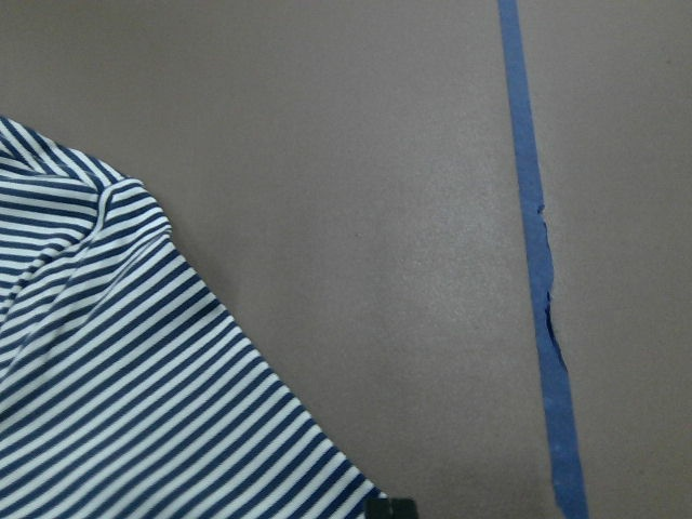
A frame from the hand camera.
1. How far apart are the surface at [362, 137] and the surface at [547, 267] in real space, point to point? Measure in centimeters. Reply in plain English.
A straight line from the surface at [362, 137] to the surface at [547, 267] would be 10.4 centimeters long.
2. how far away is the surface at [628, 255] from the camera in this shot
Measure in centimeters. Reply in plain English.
The z-distance from the camera to the surface at [628, 255] is 20.4 centimeters.
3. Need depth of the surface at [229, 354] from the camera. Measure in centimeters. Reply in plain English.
Along the camera's viewing axis, the surface at [229, 354] is 19.4 centimeters out.
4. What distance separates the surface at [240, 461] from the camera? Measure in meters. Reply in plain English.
The estimated depth of the surface at [240, 461] from the camera is 0.175 meters.
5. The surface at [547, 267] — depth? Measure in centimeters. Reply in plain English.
The camera is separated from the surface at [547, 267] by 20.4 centimeters.
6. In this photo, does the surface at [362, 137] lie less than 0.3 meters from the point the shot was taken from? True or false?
true
